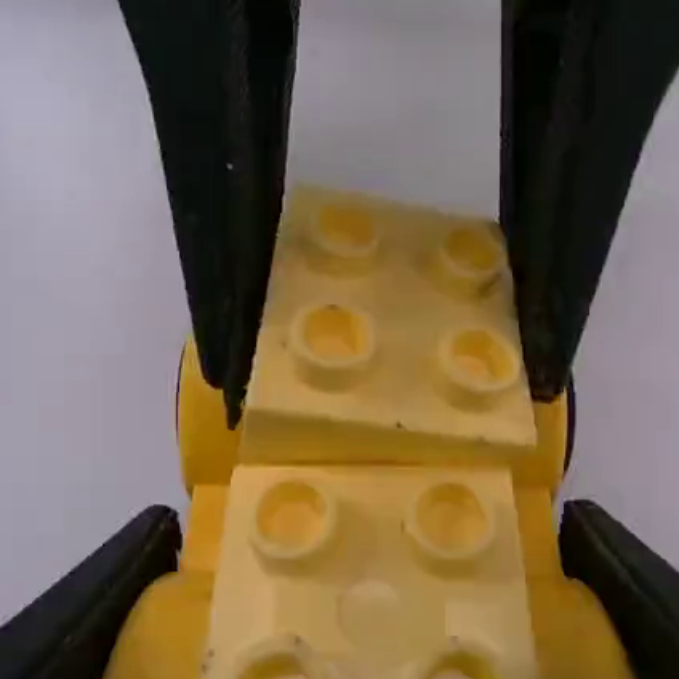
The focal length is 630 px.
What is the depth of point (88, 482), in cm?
11.3
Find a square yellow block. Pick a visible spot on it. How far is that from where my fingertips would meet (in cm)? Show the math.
Where the fingertips would meet: pixel (378, 540), depth ≈ 9.5 cm
Square yellow block: pixel (388, 357), depth ≈ 7.2 cm
Ahead = object depth − fingertip depth = 7.2 − 9.5 = -2.3 cm
Right of the fingertips ≈ 0.1 cm
Down from the fingertips ≈ -2.9 cm
Straight-line distance = √(ahead² + right² + down²) = √((-2.3)² + 0.1² + (-2.9)²) = 3.7 cm
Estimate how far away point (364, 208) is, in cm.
8.4
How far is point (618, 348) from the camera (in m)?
0.136
